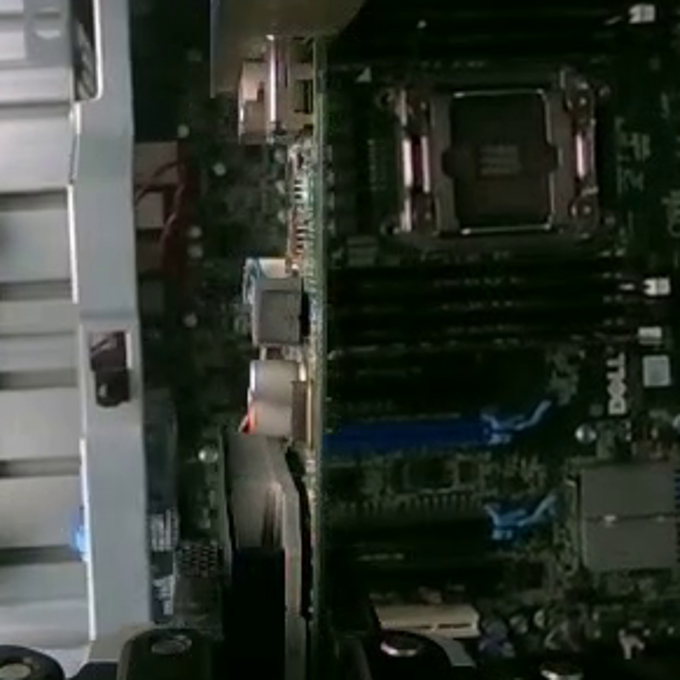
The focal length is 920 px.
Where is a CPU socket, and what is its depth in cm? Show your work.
Location: (496, 155)
Edges: (401, 157), (595, 152)
Size in the image = sqrt((595 - 401)^2 + (157 - 152)^2) = 194 px
True size ≈ 8.4 cm
Depth = focal length * true size / size in the image = 920 * 8.4 / 194 = 39.8 cm
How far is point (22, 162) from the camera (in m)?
0.411
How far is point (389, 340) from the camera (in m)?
0.392
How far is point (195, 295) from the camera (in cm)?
39.2
